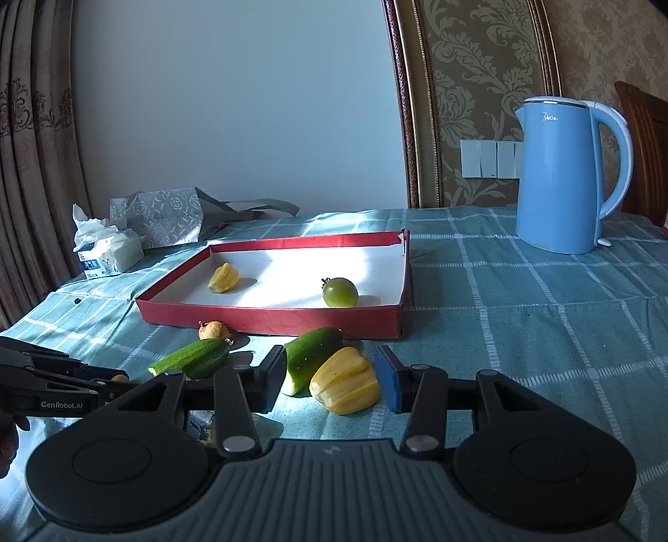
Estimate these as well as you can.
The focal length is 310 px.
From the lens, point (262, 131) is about 775 mm away.
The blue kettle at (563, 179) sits 338 mm from the camera.
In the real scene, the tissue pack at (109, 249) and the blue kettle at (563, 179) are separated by 794 mm, point to point.
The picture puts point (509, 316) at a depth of 267 mm.
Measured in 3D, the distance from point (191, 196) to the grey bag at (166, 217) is 87 mm.
